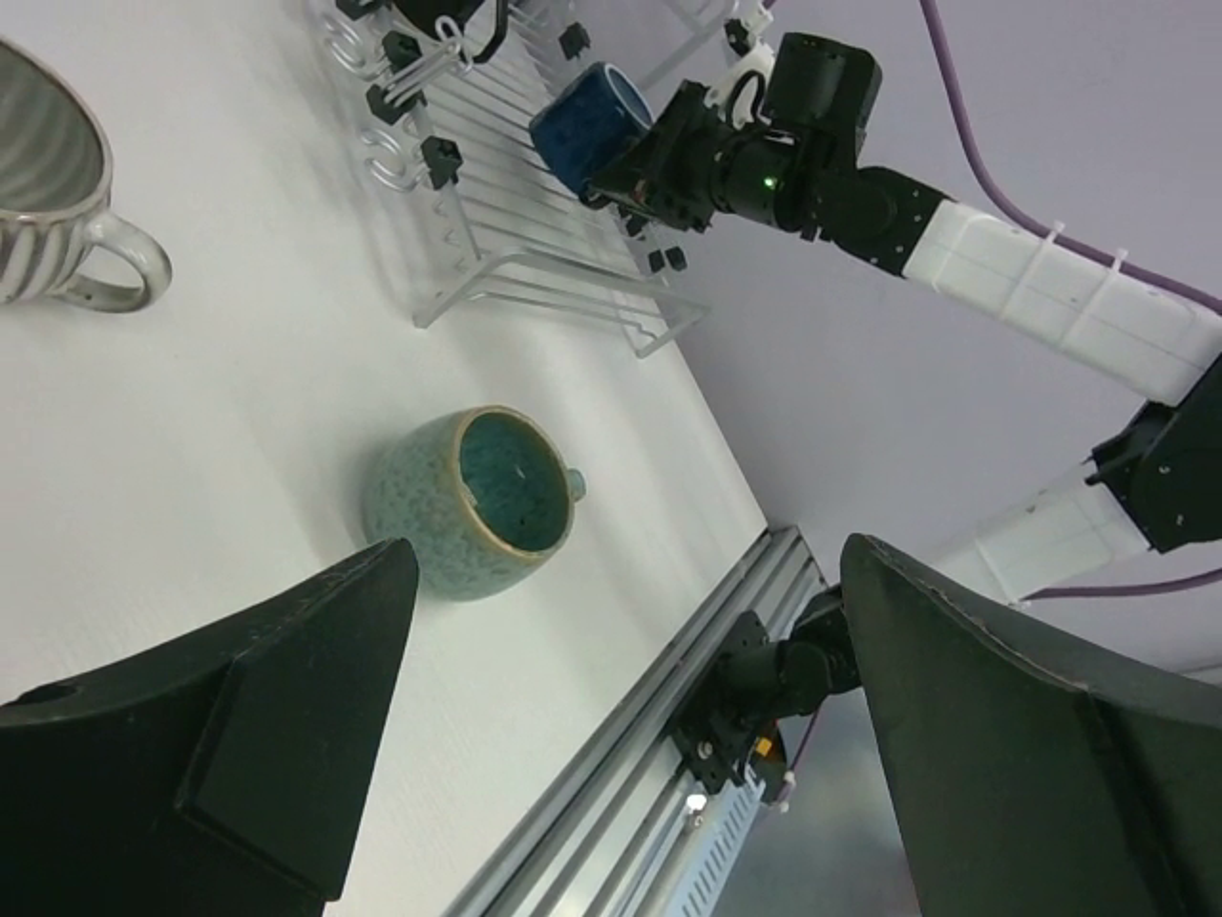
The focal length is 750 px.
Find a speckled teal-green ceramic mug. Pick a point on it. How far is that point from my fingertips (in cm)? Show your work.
Where the fingertips would meet: at (625, 556), depth ≈ 14.9 cm
Speckled teal-green ceramic mug: at (468, 511), depth ≈ 37.7 cm
Forward = object depth − fingertip depth = 37.7 − 14.9 = 22.8 cm
Right of the fingertips ≈ -7.8 cm
Down from the fingertips ≈ 0.7 cm
Distance = √(forward² + right² + down²) = √(22.8² + (-7.8)² + 0.7²) = 24.1 cm
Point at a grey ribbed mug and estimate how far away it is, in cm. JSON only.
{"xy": [58, 163], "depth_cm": 30.9}
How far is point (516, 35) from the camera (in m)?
0.832
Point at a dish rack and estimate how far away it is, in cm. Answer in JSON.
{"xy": [493, 182], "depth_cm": 67.4}
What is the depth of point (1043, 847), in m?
0.076
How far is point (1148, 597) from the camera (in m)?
0.757
